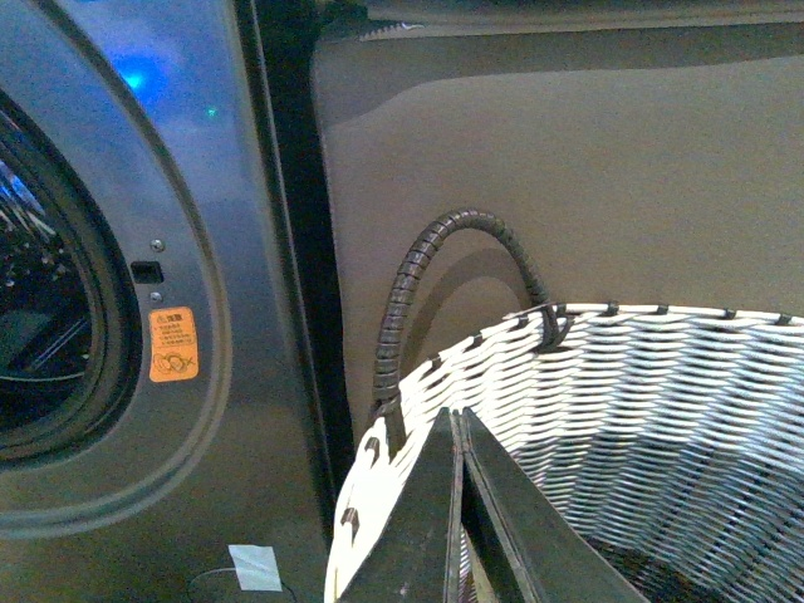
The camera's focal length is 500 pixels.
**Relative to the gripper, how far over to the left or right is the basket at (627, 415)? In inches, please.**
right by 6.3 inches

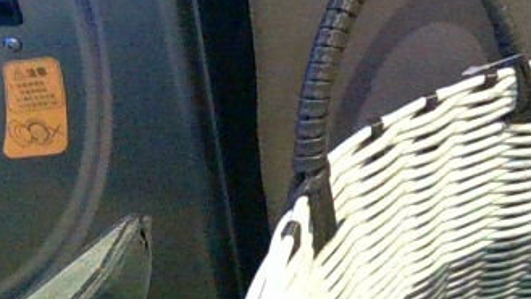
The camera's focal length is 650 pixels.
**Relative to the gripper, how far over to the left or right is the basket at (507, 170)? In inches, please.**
right by 3.1 inches

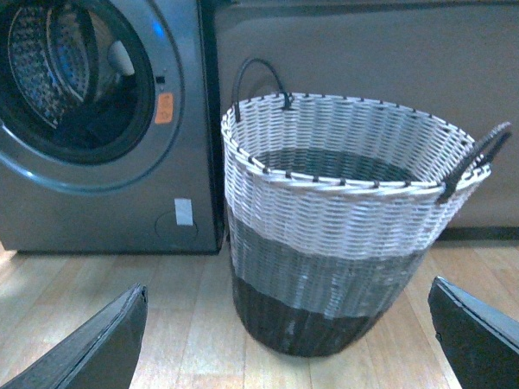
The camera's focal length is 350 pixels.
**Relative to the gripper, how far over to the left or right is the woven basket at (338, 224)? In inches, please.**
right by 4.4 inches

